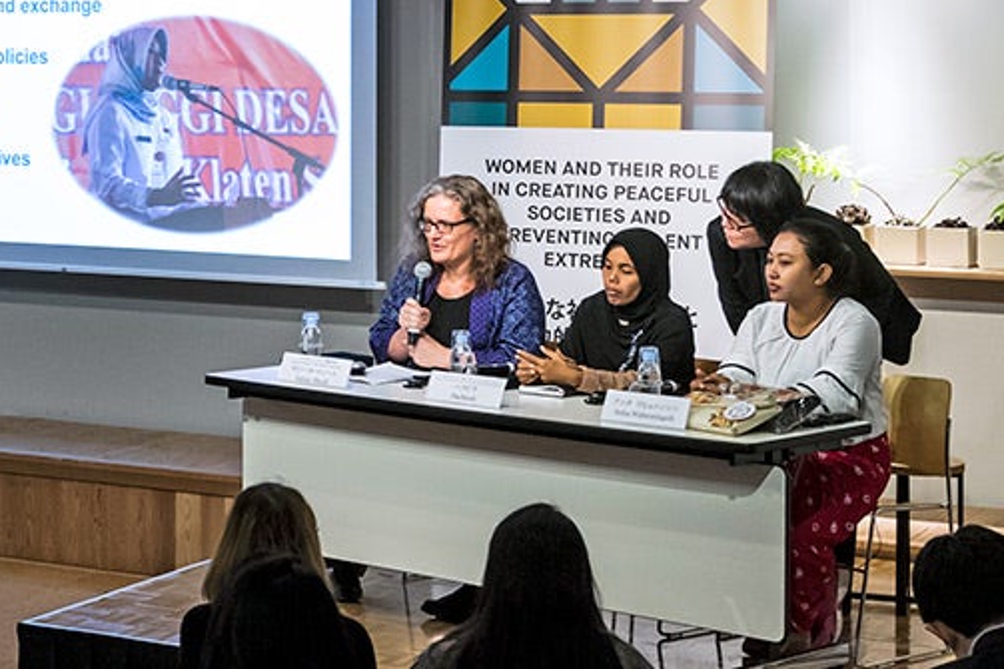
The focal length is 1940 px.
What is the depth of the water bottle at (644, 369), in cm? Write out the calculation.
Opposite edges: (646, 345), (646, 393)
Actual size ≈ 11.1 cm
Size in the image = 393 - 345 = 48 px
Depth = focal length × actual size / size in the image = 1940 × 11.1 / 48 = 448.6 cm
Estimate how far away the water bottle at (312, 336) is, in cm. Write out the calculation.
Opposite edges: (310, 311), (310, 355)
Actual size ≈ 11.8 cm
Size in the image = 355 - 311 = 44 px
Depth = focal length × actual size / size in the image = 1940 × 11.8 / 44 = 520.3 cm
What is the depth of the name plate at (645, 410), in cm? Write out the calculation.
Opposite edges: (601, 407), (689, 414)
Actual size ≈ 20.1 cm
Size in the image = √((689 - 601)² + (414 - 407)²) = 88 px
Depth = focal length × actual size / size in the image = 1940 × 20.1 / 88 = 443.1 cm
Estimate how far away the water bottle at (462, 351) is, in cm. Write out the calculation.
Opposite edges: (464, 329), (464, 373)
Actual size ≈ 11.1 cm
Size in the image = 373 - 329 = 44 px
Depth = focal length × actual size / size in the image = 1940 × 11.1 / 44 = 489.4 cm
